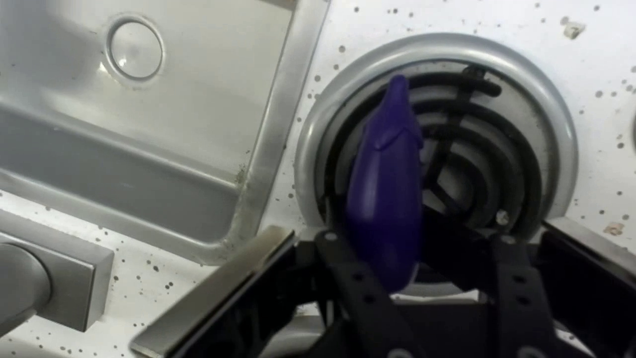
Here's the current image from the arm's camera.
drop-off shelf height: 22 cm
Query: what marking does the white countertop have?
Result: small dark and brownish specks
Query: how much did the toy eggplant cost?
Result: I can't tell its price from the photo.
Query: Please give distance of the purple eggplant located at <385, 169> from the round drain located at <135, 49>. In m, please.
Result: 0.203
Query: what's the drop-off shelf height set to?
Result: 22 cm
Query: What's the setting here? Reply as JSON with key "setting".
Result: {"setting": "kitchen"}
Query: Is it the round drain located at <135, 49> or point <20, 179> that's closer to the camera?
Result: point <20, 179>
